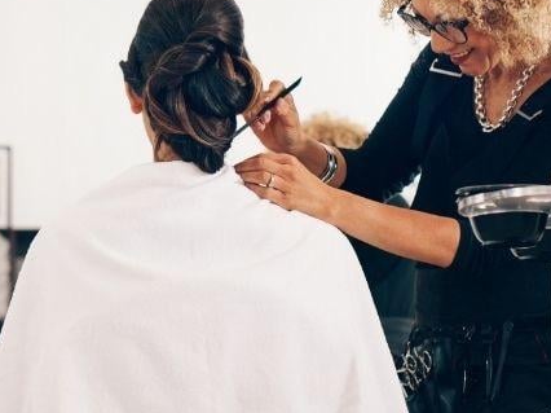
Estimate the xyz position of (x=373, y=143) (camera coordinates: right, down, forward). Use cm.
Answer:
(17, -11, 213)

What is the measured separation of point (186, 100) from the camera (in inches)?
66.8

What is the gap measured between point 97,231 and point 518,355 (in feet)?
1.94

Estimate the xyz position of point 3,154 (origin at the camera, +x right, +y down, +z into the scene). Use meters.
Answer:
(-0.66, -0.13, 2.98)

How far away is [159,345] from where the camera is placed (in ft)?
4.92

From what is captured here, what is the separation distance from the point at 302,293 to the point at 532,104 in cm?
47

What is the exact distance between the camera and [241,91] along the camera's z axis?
5.65 ft

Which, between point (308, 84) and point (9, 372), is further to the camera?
point (308, 84)

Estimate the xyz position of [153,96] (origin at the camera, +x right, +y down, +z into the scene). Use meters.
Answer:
(-0.17, -0.15, 1.69)

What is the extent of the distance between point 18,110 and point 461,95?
1.43m

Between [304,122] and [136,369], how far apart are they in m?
1.57

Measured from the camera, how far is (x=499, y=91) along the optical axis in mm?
1847

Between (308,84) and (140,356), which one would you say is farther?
(308,84)

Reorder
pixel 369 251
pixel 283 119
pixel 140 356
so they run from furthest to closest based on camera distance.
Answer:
pixel 369 251
pixel 283 119
pixel 140 356

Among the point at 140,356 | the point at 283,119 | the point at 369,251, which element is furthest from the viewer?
the point at 369,251

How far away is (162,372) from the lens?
59.0 inches

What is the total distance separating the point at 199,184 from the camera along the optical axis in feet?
5.41

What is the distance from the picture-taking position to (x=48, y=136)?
3.00 m

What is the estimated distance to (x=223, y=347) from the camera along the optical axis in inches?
59.4

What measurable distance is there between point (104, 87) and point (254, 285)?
5.15 ft

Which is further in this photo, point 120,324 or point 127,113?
point 127,113

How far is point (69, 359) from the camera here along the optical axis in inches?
59.0

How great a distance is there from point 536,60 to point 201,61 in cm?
48
